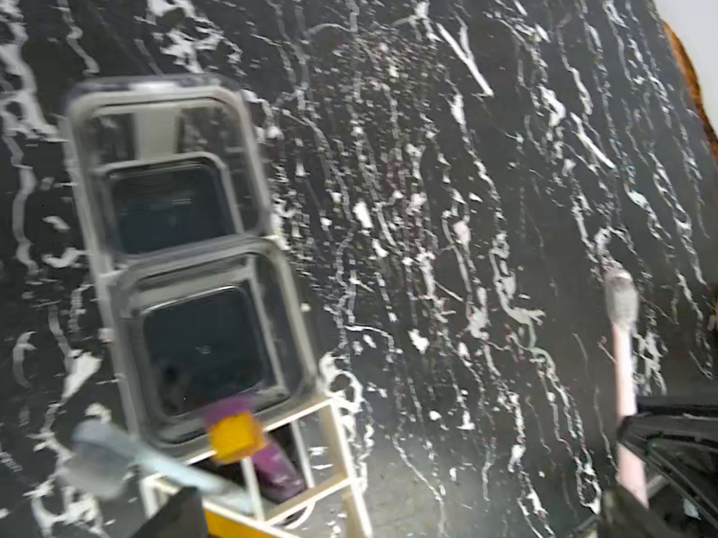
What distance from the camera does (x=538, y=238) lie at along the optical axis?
429 millimetres

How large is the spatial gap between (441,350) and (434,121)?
18.6 cm

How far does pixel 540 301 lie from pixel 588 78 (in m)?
0.260

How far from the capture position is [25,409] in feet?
0.902

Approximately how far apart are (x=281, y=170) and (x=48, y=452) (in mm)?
207

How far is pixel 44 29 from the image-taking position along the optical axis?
1.019ft

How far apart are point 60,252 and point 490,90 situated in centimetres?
36.8

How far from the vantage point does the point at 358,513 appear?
0.719 feet

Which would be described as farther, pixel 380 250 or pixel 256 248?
pixel 380 250

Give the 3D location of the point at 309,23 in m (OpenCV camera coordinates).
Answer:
(-0.038, -0.188, 0.380)

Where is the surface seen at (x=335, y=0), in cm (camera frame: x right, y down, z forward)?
(-1.8, -21.4, 39.4)

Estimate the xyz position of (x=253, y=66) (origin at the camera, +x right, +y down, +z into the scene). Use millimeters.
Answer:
(-77, -143, 356)

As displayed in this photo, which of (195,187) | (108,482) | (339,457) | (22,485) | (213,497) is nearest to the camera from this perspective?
(108,482)

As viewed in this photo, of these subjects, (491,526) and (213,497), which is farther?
(491,526)

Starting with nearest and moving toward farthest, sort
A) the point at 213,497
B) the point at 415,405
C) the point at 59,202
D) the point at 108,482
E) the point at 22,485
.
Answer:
1. the point at 108,482
2. the point at 213,497
3. the point at 22,485
4. the point at 59,202
5. the point at 415,405

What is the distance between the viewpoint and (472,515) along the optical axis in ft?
1.169

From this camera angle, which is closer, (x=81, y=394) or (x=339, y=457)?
(x=339, y=457)

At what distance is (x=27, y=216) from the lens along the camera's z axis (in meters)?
0.290

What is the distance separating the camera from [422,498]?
0.345 meters

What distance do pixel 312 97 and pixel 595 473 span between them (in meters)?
0.383

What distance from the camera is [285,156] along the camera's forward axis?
0.353 m

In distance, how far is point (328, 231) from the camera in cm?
35.4

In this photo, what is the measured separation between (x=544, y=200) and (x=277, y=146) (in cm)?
25.7
